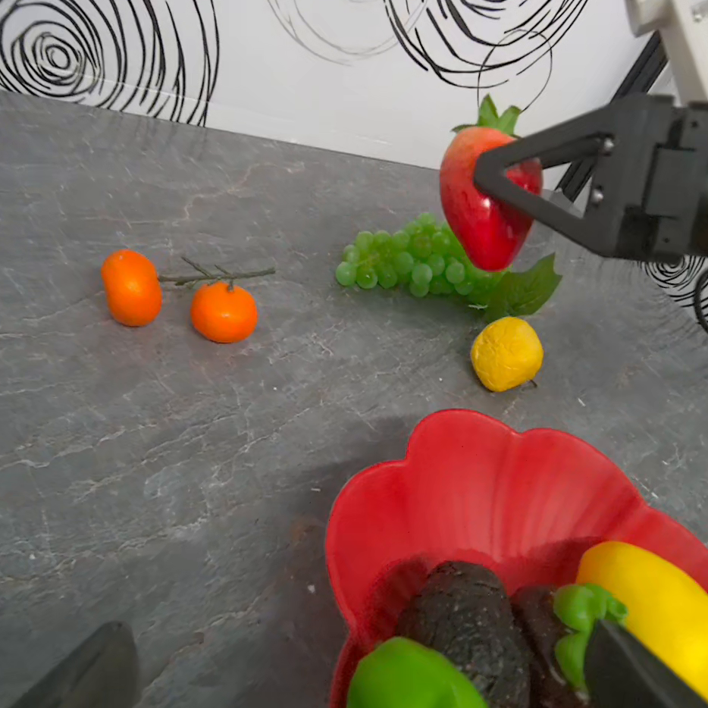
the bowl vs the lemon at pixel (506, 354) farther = The lemon.
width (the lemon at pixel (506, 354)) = 5 centimetres.
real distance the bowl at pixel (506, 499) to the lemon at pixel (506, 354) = 11 centimetres.
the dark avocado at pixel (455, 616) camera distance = 21 centimetres.
